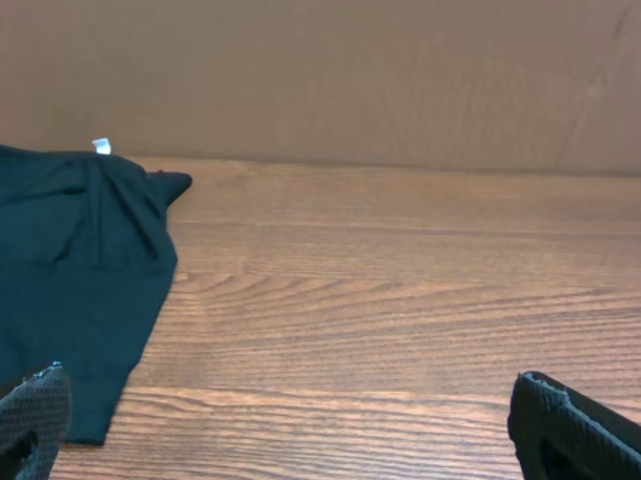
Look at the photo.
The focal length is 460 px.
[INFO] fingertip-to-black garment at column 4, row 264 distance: 32.4 cm
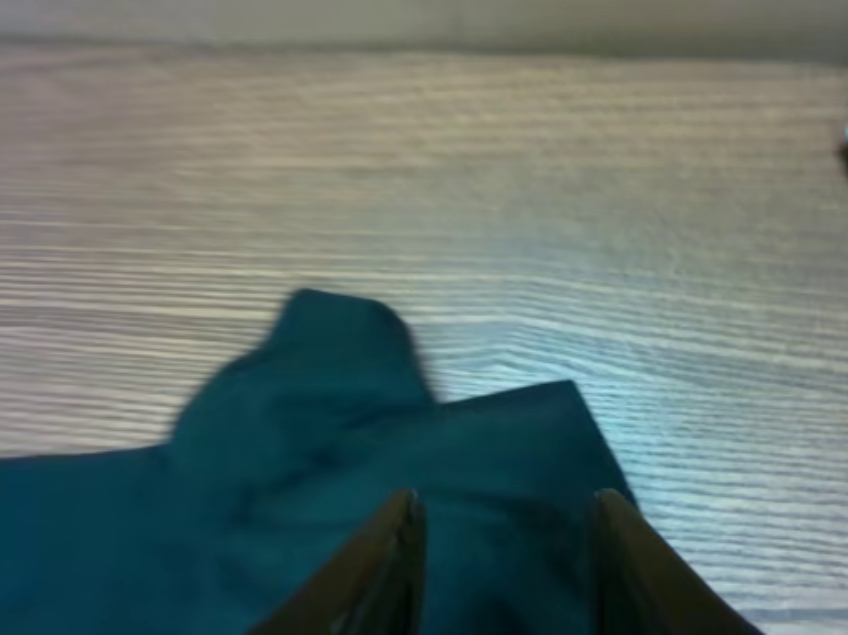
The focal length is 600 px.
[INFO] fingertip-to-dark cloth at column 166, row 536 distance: 20.6 cm
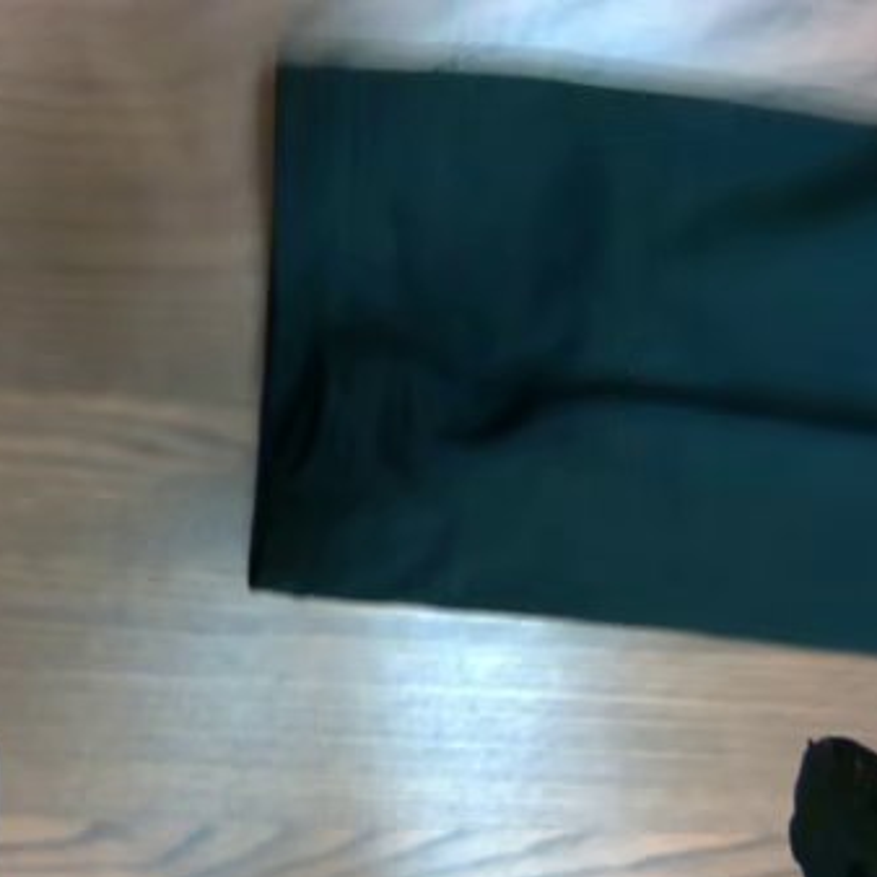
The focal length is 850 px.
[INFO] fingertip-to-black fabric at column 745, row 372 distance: 19.8 cm
